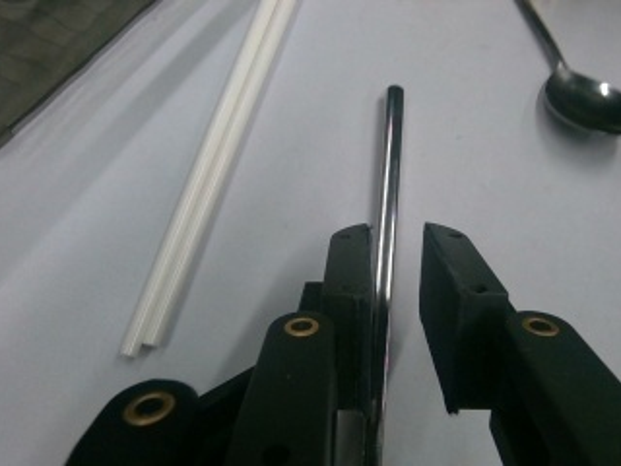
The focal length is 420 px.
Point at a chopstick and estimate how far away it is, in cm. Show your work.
Pixel: (224, 140)
Edge pixels: (193, 171), (223, 183)
Apparent size = sqrt((223 - 193)^2 + (183 - 171)^2) = 32 px
True size: about 1.1 cm
Depth = focal length * true size / apparent size = 420 * 1.1 / 32 = 14.4 cm
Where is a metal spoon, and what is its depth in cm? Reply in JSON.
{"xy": [585, 101], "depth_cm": 16.1}
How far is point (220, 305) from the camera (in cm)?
11.6
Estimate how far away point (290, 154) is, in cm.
14.3
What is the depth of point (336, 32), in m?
0.17
